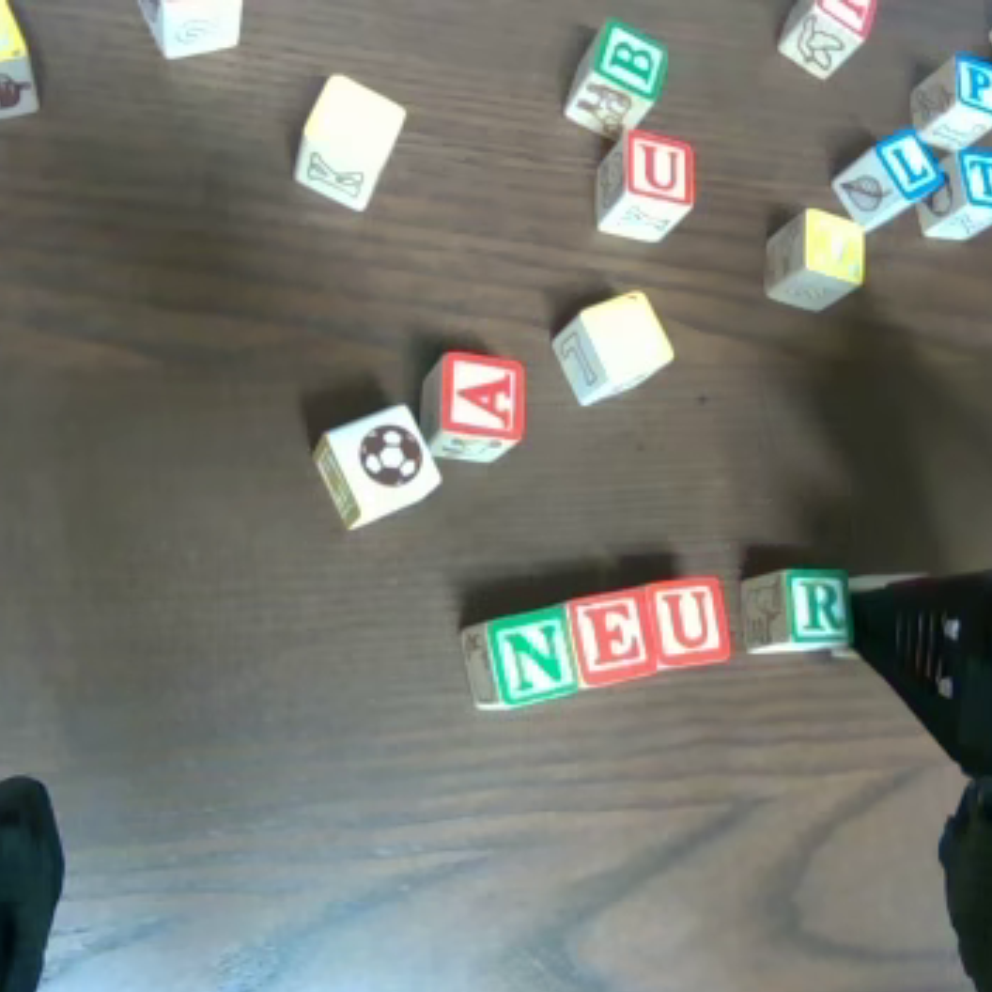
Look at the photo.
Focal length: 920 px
The yellow-faced cube at (x=815, y=243) less wide than 6 centimeters? Format: JSON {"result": true}
Depth estimate for the yellow-faced cube at (x=815, y=243), please. I need it in centimetres. Format: JSON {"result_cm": 38.6}
